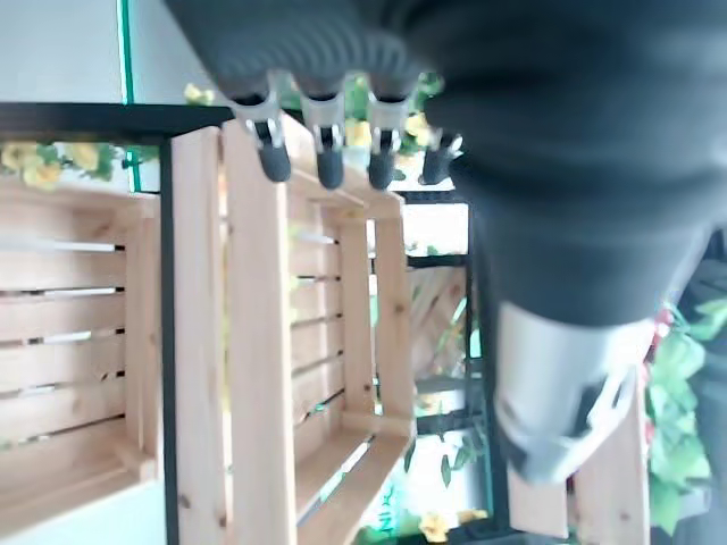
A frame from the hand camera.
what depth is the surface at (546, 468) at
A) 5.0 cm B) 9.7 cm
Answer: B
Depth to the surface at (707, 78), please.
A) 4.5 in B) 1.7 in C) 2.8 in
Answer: B
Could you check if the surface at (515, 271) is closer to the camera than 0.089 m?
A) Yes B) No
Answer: A
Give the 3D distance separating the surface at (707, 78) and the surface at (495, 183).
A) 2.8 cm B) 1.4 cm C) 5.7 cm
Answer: A
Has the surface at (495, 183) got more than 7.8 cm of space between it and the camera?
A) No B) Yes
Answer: A
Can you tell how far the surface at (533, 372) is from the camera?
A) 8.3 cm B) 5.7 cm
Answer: A
